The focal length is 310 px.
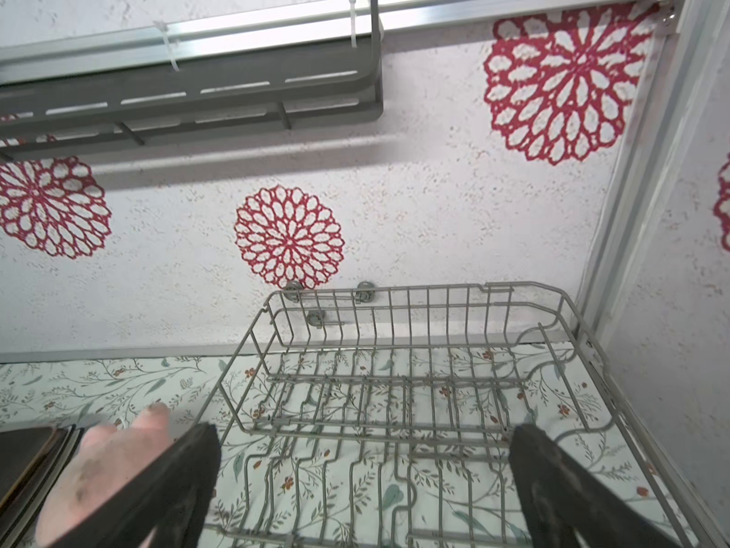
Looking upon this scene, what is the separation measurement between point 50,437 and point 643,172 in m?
0.77

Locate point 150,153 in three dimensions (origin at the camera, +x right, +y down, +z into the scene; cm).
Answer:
(-29.2, -15.4, 41.5)

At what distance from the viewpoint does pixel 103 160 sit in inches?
16.65

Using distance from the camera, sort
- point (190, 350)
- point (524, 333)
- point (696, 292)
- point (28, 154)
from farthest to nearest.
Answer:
point (190, 350)
point (524, 333)
point (696, 292)
point (28, 154)

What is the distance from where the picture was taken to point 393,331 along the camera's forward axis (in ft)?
1.65

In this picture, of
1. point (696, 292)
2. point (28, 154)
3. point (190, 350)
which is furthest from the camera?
point (190, 350)

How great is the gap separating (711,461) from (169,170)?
0.72 m

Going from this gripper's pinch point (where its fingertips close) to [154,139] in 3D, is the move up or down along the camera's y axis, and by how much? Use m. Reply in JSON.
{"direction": "up", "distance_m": 0.170}

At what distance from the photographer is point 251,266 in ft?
1.65

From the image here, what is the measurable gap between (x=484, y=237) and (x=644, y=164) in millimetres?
193

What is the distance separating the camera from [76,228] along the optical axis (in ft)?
1.57

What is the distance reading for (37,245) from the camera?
0.50 m

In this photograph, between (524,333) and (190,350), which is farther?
(190,350)

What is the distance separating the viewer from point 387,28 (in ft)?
0.97

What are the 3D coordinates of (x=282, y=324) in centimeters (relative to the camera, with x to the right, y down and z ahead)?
(-14.9, 8.5, 55.4)

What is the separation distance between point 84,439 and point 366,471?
1.034ft

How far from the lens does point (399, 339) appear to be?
1.655ft

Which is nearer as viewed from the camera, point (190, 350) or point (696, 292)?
point (696, 292)

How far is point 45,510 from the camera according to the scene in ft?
0.96

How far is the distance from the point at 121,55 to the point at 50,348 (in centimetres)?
58.9

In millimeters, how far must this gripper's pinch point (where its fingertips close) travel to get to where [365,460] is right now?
307

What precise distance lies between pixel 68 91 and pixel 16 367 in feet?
1.73

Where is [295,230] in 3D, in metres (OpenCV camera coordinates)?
(-0.105, -0.061, 0.464)

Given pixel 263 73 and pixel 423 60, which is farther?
pixel 423 60

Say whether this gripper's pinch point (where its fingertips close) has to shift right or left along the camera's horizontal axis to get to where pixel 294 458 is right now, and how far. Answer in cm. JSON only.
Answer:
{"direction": "left", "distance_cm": 8.4}

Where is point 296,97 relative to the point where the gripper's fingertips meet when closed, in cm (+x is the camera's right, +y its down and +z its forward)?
(-5.9, -19.3, 17.0)

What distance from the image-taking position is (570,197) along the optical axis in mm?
414
